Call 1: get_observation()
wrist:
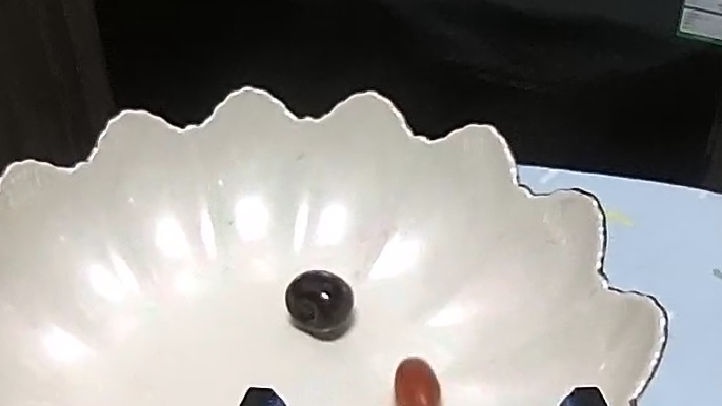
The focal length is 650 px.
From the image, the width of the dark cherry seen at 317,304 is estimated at 1.1 inches.
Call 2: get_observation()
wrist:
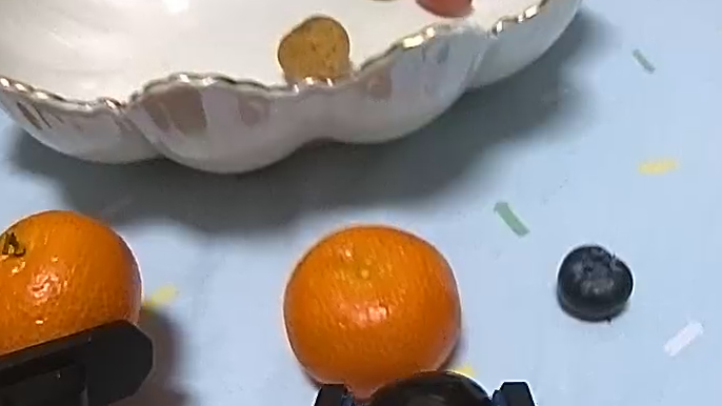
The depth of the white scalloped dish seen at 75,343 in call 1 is 10.0 inches.
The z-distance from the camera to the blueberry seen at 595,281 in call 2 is 6.8 inches.
